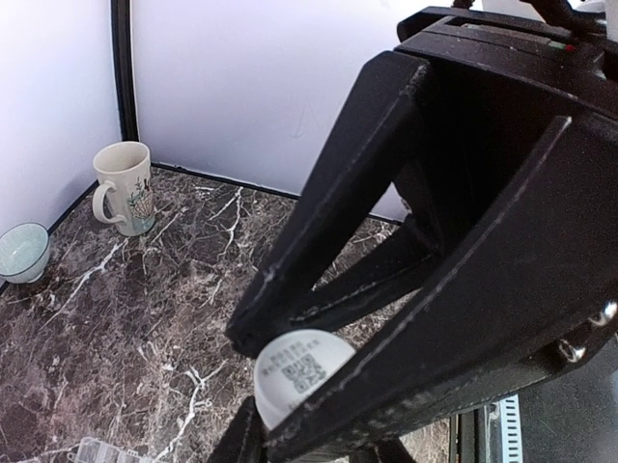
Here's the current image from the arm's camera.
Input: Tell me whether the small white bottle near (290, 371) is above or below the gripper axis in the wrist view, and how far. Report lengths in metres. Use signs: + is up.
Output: +0.030
